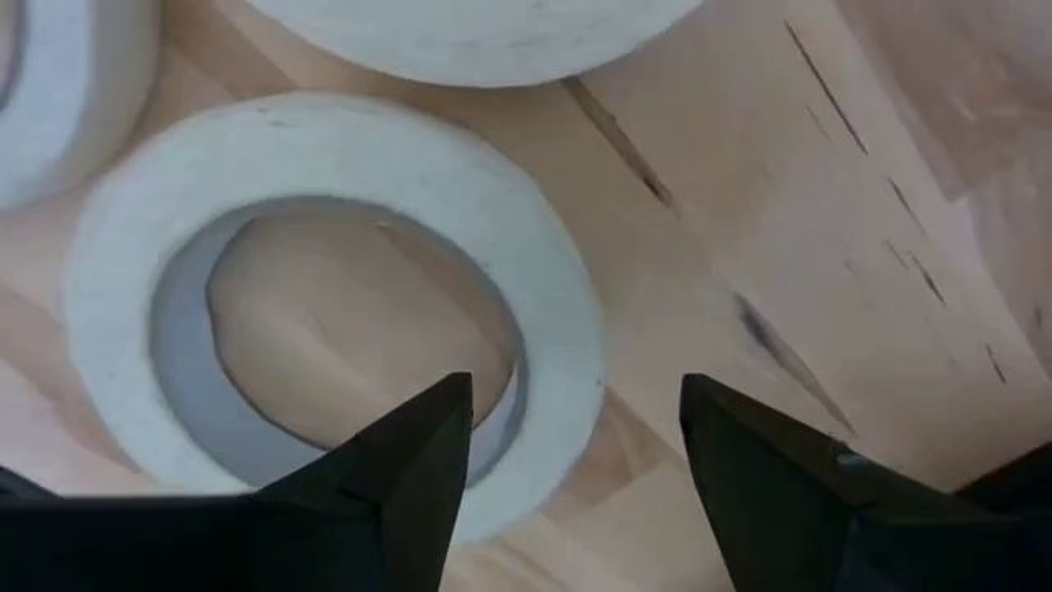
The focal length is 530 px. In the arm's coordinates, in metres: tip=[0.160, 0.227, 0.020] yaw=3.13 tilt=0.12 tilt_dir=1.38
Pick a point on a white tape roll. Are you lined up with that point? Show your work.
White tape roll: at (293, 150)
Spot straight below the gripper: (577, 364)
Offset right in the image ≈ -0.052 m
Offset up in the image ≈ 0.046 m
Image right, in the arm's axes = (cos(yaw), sin(yaw)) = (cos(3.13), sin(3.13)) = (-1.000, 0.012)
Image up, in the arm's axes = (-sin(yaw), cos(yaw)) = (-0.012, -1.000)
Move = offset right * image right + offset up * image up = -0.052 * (-1.000, 0.012) + 0.046 * (-0.012, -1.000) = (0.051, -0.047) m
Target = tip + move = (0.160, 0.227) + (0.051, -0.047) = (0.211, 0.180) m
Distance to move = sqrt(0.051^2 + (-0.047)^2) = 0.069 m
Lined up (within 0.02 m)? 0.069 >= 0.02, so no
